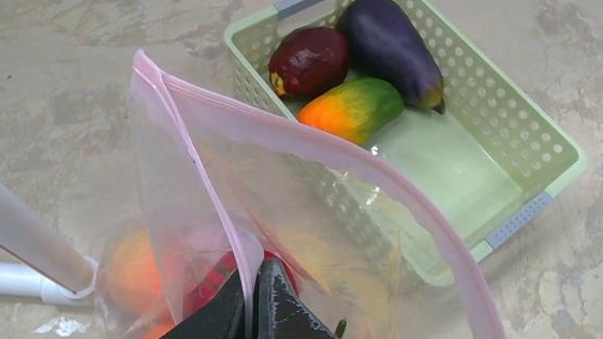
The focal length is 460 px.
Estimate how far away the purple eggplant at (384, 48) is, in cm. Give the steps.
Physical size ≈ 13.3 cm
Opposite edges: (353, 1), (423, 108)
Size in the image = √((423 - 353)² + (108 - 1)²) = 128 px
Depth = focal length × physical size / size in the image = 460 × 13.3 / 128 = 47.8 cm
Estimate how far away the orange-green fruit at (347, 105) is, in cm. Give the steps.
Physical size ≈ 5.9 cm
Opposite edges: (334, 88), (372, 136)
Size in the image = √((372 - 334)² + (136 - 88)²) = 61 px
Depth = focal length × physical size / size in the image = 460 × 5.9 / 61 = 44.5 cm
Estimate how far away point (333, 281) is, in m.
0.420
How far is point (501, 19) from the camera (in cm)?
59.4
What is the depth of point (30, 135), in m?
0.441
